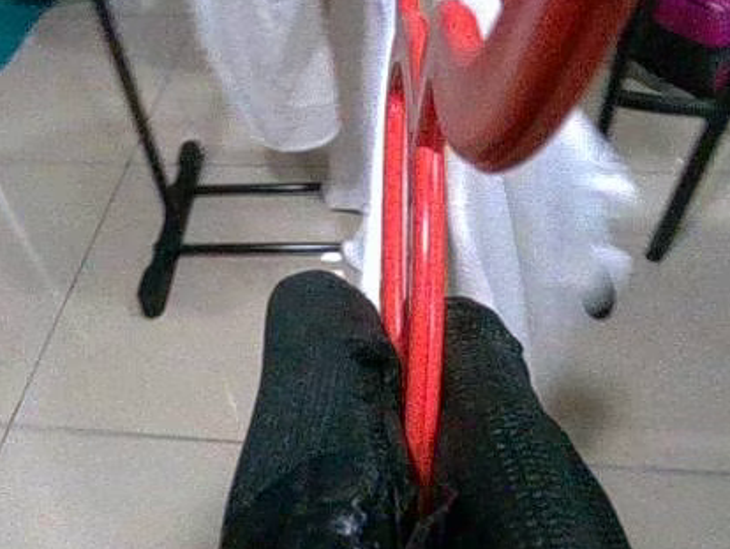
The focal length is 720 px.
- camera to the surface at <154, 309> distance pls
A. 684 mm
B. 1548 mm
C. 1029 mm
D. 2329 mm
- C. 1029 mm
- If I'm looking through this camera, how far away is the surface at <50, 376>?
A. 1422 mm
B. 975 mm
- B. 975 mm
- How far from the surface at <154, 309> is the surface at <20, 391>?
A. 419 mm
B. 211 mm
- B. 211 mm
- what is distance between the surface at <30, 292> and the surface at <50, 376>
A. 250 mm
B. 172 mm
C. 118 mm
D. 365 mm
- B. 172 mm
